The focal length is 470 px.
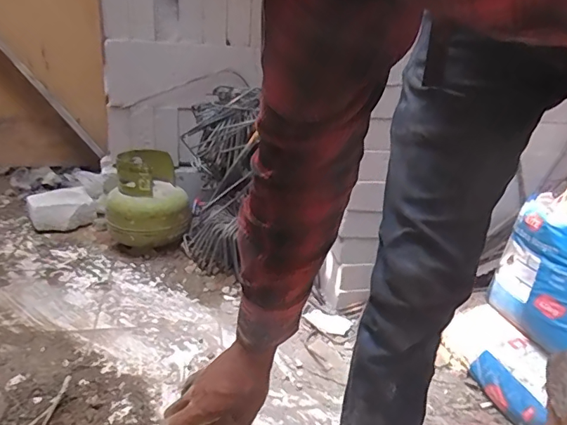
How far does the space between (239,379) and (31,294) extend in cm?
107.9

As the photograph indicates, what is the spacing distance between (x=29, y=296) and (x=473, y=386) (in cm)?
118.4

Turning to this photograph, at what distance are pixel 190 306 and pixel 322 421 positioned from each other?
1.706 feet

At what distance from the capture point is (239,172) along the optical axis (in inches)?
53.64

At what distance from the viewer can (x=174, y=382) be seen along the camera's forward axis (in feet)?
3.29

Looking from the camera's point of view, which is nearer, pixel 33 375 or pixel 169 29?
pixel 33 375

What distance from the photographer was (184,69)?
64.78 inches

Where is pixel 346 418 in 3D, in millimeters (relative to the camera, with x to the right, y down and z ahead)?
(85, 276, 617)

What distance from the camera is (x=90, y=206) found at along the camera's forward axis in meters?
1.82

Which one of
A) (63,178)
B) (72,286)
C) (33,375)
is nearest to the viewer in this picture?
(33,375)

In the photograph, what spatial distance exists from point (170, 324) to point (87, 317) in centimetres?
22.3

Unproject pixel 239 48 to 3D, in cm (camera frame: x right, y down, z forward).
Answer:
(-15.4, -56.8, 164.6)

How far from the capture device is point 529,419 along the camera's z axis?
0.88 meters

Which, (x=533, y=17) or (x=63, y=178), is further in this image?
(x=63, y=178)

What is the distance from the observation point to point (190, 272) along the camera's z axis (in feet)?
4.78

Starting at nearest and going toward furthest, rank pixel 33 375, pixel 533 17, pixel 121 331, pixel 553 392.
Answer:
pixel 533 17, pixel 553 392, pixel 33 375, pixel 121 331

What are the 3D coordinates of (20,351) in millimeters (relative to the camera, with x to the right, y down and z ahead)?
(-619, 327, 1091)

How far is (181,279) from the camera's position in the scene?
142.2 centimetres

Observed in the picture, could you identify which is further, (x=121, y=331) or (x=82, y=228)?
(x=82, y=228)

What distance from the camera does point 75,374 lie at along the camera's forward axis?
1013 mm

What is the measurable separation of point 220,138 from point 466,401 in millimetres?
923

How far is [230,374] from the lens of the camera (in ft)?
1.63

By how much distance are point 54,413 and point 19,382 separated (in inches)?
5.58
